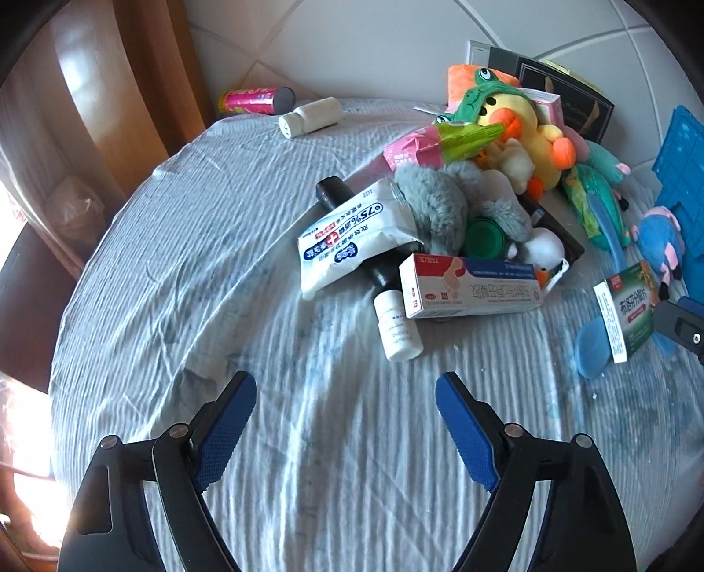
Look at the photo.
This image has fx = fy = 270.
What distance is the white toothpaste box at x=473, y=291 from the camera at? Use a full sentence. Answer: The white toothpaste box at x=473, y=291 appears at a camera distance of 7.0 in.
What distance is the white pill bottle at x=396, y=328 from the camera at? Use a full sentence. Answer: The white pill bottle at x=396, y=328 appears at a camera distance of 7.5 in.
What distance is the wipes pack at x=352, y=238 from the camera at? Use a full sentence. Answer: The wipes pack at x=352, y=238 appears at a camera distance of 7.9 in.
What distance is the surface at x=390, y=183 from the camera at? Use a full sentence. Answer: The surface at x=390, y=183 appears at a camera distance of 8.5 in.
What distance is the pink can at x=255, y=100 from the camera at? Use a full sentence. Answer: The pink can at x=255, y=100 appears at a camera distance of 17.3 in.
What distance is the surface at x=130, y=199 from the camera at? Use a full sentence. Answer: The surface at x=130, y=199 appears at a camera distance of 14.6 in.
